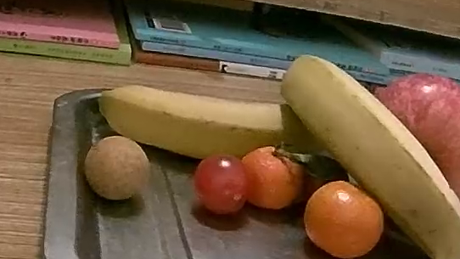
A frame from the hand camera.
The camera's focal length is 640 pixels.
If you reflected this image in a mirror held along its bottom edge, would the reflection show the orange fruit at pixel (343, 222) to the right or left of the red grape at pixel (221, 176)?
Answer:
right
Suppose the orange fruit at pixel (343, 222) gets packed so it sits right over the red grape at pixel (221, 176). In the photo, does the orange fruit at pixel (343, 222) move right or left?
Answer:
left
